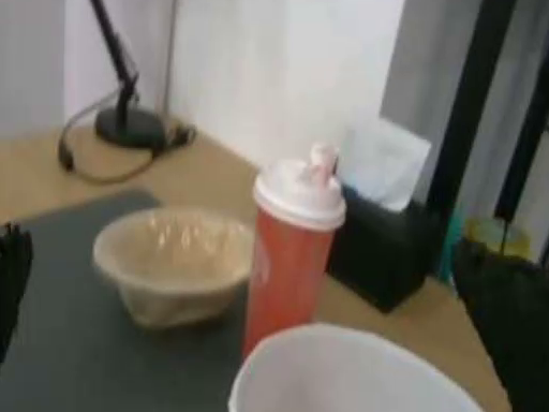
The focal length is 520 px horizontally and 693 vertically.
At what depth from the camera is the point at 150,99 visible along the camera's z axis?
1231mm

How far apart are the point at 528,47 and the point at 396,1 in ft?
1.944

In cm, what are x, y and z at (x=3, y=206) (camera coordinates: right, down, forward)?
(-40.8, 0.0, 73.6)

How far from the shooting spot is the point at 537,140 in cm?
141.4

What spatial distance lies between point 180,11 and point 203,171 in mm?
346

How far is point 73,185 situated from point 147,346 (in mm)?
352

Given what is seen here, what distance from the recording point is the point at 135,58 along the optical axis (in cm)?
123.0

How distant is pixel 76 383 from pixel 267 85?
0.662 m

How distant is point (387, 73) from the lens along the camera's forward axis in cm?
90.2

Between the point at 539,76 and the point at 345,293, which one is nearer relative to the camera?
the point at 345,293

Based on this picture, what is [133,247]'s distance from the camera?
0.630 m

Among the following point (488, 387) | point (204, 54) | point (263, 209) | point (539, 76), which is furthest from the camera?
point (539, 76)

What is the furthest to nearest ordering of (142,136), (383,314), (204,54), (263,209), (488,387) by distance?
(204,54) → (142,136) → (383,314) → (488,387) → (263,209)

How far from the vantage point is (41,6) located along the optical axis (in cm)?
133.2

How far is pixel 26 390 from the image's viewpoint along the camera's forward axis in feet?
1.588

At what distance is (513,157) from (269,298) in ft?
3.647

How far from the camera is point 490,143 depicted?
1317 mm

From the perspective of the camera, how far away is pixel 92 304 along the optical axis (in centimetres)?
61.2

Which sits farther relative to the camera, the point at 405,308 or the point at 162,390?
the point at 405,308

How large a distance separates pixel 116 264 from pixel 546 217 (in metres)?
1.786

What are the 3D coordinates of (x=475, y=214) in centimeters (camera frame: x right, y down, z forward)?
(49.6, 1.9, 137.8)

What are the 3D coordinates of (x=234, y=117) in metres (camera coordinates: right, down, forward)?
(-0.090, -0.140, 1.122)

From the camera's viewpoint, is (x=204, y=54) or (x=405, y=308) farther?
(x=204, y=54)
